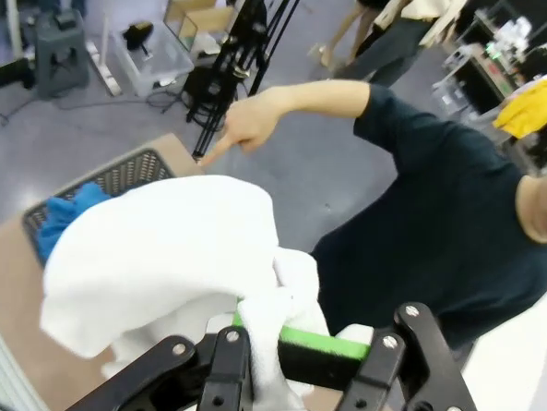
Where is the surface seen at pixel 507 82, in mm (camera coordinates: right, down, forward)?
(2690, -1419, 2988)

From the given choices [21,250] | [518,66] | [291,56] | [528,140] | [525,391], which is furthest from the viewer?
[528,140]

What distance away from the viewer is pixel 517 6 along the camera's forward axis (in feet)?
12.63

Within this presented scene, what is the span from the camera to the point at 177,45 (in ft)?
6.38

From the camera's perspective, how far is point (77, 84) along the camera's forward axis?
167.8cm

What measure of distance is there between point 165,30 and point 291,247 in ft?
5.36

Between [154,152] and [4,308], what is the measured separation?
458 millimetres

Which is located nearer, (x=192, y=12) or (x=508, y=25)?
(x=192, y=12)

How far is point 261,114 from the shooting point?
56.4cm

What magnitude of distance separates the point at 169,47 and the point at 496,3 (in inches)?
221.56

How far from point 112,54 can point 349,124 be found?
1825 mm

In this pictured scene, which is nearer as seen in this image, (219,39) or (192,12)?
(192,12)

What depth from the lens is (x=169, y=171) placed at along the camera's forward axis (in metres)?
0.63

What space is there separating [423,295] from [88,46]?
231.2cm

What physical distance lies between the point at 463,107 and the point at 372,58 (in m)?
2.10

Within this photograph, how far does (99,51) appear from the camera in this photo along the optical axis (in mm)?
1865

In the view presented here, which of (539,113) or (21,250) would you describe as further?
(539,113)

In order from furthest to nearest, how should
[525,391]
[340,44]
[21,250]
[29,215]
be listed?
1. [340,44]
2. [525,391]
3. [21,250]
4. [29,215]

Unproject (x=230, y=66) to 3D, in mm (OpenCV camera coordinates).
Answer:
(-180, -575, 1304)

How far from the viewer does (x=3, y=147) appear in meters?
1.35

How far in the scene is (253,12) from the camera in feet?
6.80

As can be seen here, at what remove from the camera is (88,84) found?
171.5 cm

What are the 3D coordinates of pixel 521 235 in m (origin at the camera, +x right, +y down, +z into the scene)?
(0.450, 0.052, 0.487)
